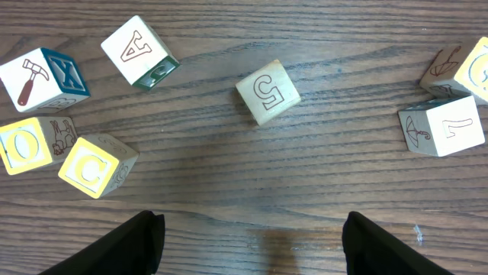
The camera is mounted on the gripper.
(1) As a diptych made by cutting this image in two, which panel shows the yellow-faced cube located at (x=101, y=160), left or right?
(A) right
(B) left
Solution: B
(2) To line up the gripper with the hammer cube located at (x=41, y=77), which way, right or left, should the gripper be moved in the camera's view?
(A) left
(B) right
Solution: A
